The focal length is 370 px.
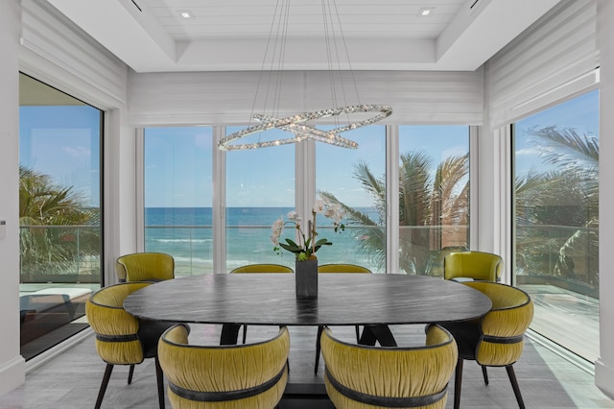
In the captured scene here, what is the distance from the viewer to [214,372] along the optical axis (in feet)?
4.64

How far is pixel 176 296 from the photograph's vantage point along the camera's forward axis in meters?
2.08

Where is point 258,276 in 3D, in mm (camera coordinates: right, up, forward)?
(-348, -520, 2635)

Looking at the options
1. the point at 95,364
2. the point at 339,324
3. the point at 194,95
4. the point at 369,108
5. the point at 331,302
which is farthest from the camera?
the point at 194,95

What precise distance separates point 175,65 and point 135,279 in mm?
2200

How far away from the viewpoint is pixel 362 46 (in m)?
3.74

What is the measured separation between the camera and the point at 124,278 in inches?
133

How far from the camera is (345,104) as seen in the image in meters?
4.14

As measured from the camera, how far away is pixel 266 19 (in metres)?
3.31

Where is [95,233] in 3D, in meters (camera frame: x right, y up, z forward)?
(-2.22, -0.31, 3.86)

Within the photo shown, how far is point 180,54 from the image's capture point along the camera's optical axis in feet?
12.4

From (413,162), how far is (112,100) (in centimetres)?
342

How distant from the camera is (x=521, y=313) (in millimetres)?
1902

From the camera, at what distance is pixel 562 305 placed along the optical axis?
10.5ft

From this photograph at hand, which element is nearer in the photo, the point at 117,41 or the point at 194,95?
the point at 117,41

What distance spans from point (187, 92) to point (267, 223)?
176 centimetres

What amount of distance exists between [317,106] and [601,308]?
310 cm

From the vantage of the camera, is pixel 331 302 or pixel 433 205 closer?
pixel 331 302

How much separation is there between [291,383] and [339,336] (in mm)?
1127

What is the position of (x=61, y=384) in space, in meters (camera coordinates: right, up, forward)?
(-1.69, -1.24, 2.54)

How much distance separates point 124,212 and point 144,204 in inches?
14.0

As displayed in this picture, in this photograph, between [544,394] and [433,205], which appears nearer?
[544,394]

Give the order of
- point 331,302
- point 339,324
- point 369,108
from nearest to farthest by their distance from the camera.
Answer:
point 339,324
point 331,302
point 369,108
